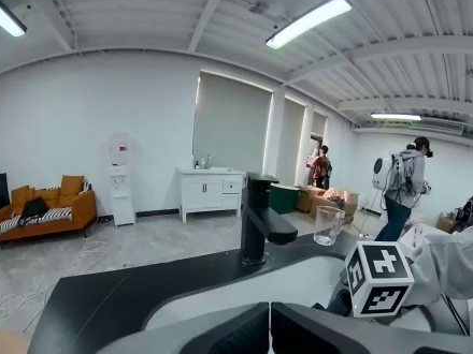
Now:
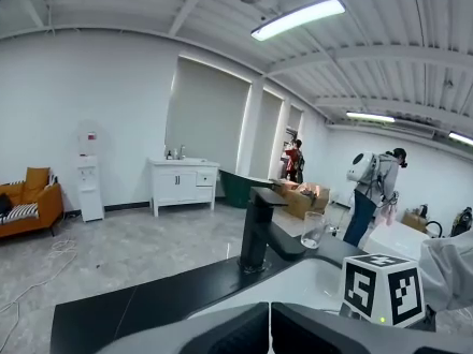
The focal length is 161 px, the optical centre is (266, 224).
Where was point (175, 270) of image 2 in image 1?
hidden
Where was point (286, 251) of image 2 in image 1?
[275, 231]
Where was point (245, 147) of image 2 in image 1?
[270, 155]
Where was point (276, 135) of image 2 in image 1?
[301, 142]
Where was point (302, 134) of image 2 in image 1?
[328, 140]
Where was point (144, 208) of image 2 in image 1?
[174, 215]
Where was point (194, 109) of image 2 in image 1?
[218, 121]
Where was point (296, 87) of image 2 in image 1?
[317, 93]
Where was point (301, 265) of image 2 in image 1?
[311, 262]
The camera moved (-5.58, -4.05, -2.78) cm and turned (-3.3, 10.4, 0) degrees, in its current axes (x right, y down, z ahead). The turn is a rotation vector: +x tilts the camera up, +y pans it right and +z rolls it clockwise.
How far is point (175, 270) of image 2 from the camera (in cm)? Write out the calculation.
Match in image 1: hidden, so can't triangulate
Depth by eye ≈ 125.1 cm
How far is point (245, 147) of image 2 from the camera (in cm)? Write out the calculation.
Match in image 1: (270, 155)
Lens distortion: too large to triangulate
Depth by eye ≈ 311.8 cm
